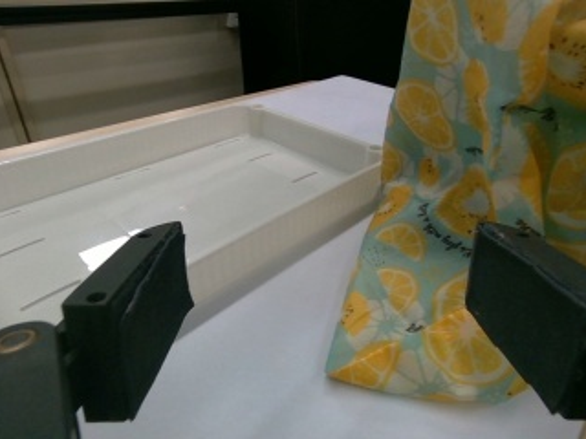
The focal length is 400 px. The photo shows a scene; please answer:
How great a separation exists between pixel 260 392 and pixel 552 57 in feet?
0.634

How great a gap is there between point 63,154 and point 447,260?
1.045 feet

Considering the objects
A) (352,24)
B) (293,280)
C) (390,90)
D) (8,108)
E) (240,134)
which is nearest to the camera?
(293,280)

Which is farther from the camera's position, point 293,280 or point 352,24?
point 352,24

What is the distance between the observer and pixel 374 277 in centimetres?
23.3

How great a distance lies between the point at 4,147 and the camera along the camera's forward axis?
4.355 ft

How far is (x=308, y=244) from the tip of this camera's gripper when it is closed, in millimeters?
188

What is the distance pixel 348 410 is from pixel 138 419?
101 mm

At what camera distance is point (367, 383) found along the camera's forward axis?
198 millimetres

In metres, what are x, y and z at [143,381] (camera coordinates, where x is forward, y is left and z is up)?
(0.075, 0.028, -0.031)

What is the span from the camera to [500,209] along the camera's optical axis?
17.2 cm

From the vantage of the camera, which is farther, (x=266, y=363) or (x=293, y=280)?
(x=293, y=280)

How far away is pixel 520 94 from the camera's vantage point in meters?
0.148

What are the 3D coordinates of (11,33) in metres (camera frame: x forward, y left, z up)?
(1.242, 0.891, 0.589)

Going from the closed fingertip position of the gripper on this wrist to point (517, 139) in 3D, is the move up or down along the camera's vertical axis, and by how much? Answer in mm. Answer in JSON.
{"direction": "up", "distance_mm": 39}

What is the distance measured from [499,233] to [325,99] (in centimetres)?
54.6

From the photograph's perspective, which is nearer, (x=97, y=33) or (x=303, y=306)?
(x=303, y=306)

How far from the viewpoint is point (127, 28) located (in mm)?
1501

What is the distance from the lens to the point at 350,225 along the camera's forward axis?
325 millimetres

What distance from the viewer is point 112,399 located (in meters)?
0.069

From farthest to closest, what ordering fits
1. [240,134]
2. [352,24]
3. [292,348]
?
1. [352,24]
2. [240,134]
3. [292,348]

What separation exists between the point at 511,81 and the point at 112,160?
33.7 centimetres

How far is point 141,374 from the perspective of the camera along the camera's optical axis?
0.243 ft

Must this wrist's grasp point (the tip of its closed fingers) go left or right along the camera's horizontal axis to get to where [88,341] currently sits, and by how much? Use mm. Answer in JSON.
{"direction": "left", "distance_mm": 43}

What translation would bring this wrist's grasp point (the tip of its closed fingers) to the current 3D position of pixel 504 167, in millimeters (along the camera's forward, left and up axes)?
(51, -79, 29)

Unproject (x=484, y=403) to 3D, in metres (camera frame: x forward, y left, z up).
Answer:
(0.198, -0.096, -0.092)

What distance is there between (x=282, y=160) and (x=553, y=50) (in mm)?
294
